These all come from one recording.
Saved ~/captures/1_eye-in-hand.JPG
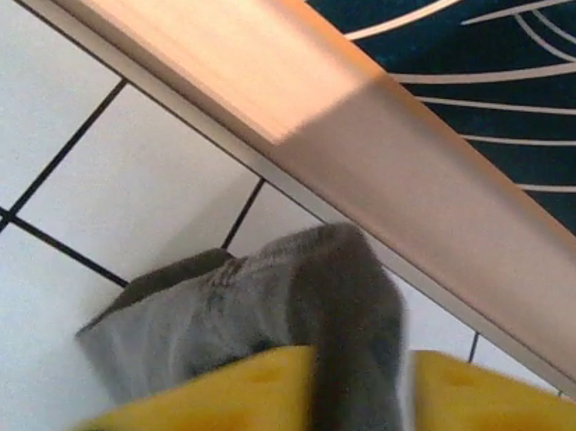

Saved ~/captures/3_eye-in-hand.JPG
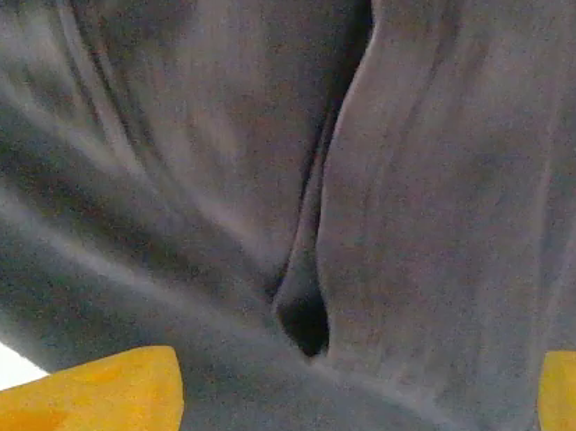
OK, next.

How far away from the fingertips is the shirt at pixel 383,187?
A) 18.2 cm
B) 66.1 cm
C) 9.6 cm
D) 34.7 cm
C)
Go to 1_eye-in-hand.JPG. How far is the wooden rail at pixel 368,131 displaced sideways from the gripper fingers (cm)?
0.7 cm to the right
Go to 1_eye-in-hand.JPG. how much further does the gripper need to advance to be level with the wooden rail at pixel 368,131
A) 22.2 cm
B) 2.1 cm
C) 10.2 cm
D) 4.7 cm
A)
